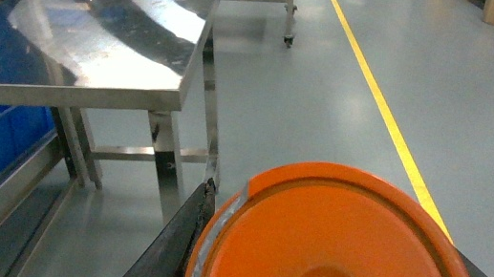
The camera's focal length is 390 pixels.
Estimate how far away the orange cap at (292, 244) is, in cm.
6.7
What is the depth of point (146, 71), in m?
0.656
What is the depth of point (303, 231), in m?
0.064
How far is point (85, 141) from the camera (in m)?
1.390
